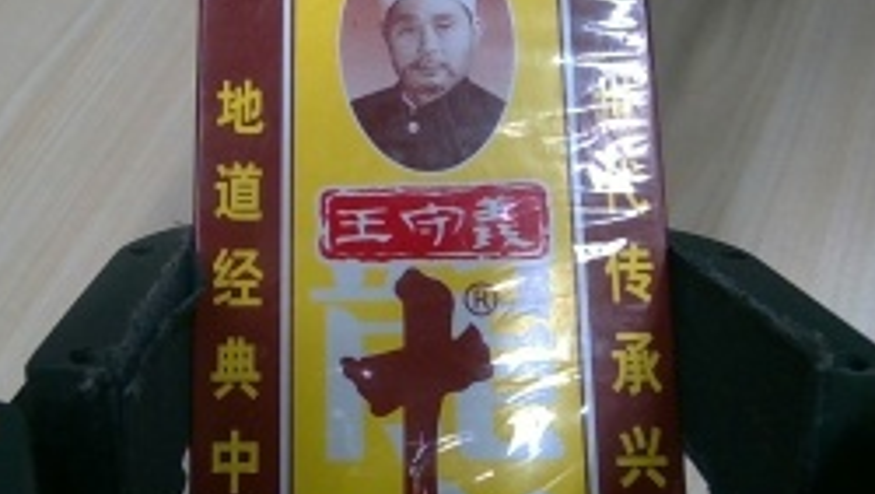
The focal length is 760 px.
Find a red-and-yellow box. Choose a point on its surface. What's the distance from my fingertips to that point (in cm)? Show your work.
Where the fingertips would meet: pixel (429, 278), depth ≈ 11.2 cm
Red-and-yellow box: pixel (425, 250), depth ≈ 8.2 cm
Ahead = object depth - fingertip depth = 8.2 - 11.2 = -3.0 cm
Right of the fingertips ≈ -0.3 cm
Down from the fingertips ≈ -0.5 cm
Total distance = √(ahead² + right² + down²) = √((-3.0)² + (-0.3)² + (-0.5)²) = 3.1 cm
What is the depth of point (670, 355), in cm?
8.1
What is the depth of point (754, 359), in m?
0.07
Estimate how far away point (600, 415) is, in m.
0.08
